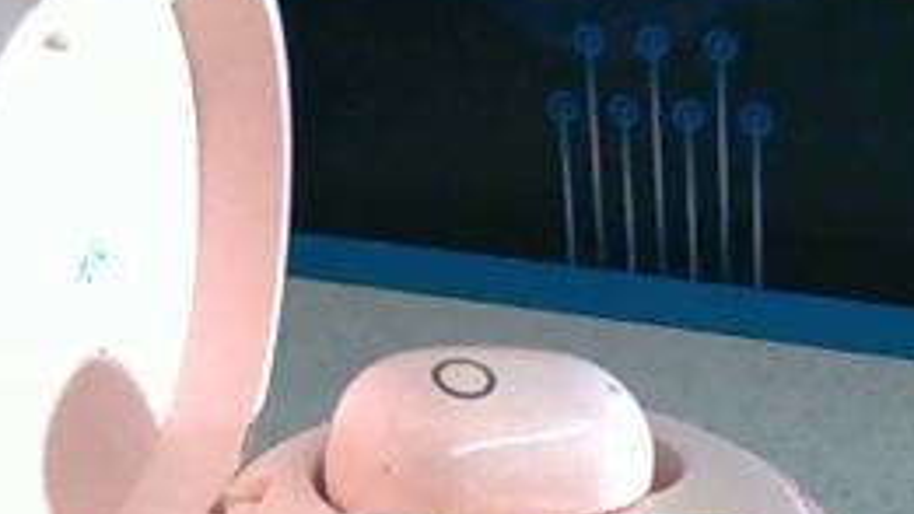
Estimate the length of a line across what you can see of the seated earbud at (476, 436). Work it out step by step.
True size: about 2.0 cm
Edges: (335, 413), (653, 466)
Apparent size = sqrt((653 - 335)^2 + (466 - 413)^2) = 322 px
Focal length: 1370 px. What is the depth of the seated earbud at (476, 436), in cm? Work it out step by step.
Distance from the camera = focal length * true size / apparent size = 1370 * 2.0 / 322 = 8.5 cm
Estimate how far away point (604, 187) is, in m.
0.764
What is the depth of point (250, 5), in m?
0.088
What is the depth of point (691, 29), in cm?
70.2
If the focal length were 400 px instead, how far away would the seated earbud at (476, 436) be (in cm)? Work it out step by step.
Distance from the camera = focal length * true size / apparent size = 400 * 2.0 / 322 = 2.5 cm
